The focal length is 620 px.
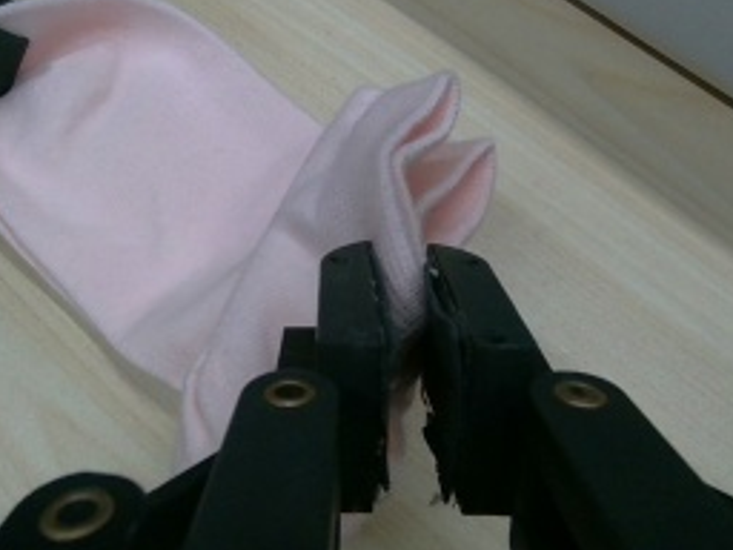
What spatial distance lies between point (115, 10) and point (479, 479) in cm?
16.8

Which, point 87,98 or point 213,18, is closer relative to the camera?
point 87,98

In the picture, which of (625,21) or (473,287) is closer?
(473,287)

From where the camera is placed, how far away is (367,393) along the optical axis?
0.075 meters

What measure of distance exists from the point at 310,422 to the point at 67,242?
4.97 inches

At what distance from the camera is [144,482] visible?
147 millimetres

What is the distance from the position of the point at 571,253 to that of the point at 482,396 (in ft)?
0.354

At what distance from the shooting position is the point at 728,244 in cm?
17.5

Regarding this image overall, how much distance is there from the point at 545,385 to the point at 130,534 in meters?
0.045

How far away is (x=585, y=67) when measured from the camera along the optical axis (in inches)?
7.70

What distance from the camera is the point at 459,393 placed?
7.6cm

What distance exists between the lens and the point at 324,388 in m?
0.070

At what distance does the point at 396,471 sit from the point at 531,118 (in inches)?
4.32

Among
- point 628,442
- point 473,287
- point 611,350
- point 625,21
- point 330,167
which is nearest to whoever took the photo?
point 628,442

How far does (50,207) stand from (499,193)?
0.125 m

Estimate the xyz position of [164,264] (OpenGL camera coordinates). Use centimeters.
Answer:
(-5.4, 0.3, -16.4)

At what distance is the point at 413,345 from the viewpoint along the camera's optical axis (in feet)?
0.311

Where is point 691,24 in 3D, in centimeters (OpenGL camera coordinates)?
(9.2, 7.1, -17.7)

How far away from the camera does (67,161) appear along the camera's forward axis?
170mm

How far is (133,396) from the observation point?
0.154 metres

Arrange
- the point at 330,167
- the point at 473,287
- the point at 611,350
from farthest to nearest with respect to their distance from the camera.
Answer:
the point at 611,350
the point at 330,167
the point at 473,287

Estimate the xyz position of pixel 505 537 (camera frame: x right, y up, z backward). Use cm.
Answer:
(3.2, -6.0, -14.6)

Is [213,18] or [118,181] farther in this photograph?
[213,18]
